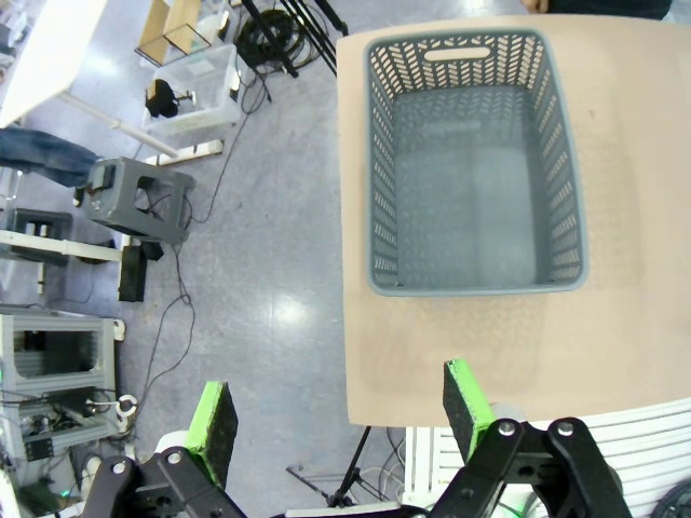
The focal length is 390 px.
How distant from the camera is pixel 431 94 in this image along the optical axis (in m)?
0.513

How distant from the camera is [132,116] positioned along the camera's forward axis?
2.089 metres

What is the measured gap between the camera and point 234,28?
179.7 cm

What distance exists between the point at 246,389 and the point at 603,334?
1.402 meters

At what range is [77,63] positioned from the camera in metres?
0.884

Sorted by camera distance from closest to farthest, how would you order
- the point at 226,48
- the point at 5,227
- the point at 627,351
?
the point at 627,351
the point at 226,48
the point at 5,227

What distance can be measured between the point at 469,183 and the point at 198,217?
1489 millimetres

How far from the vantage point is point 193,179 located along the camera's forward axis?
1.752 meters

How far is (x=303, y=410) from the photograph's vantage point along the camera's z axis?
56.75 inches

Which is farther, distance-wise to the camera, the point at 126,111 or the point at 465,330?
the point at 126,111

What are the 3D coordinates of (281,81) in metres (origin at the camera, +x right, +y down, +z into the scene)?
(-0.287, -0.831, 1.650)

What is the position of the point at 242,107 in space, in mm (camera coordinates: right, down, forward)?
(-478, -731, 1705)

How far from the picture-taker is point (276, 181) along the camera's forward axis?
1.593 meters

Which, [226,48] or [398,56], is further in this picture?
[226,48]

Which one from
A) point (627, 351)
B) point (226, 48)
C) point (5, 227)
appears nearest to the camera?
point (627, 351)

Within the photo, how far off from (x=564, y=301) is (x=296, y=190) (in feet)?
4.127

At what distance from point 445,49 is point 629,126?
290 mm

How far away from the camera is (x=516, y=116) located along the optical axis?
0.475m

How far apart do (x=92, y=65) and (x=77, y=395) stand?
2.476m

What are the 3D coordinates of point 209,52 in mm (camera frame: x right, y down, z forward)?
(-647, -1015, 1625)

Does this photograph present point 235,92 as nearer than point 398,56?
No

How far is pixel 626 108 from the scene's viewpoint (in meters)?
0.426

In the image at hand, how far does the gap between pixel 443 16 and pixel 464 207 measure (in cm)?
139.7
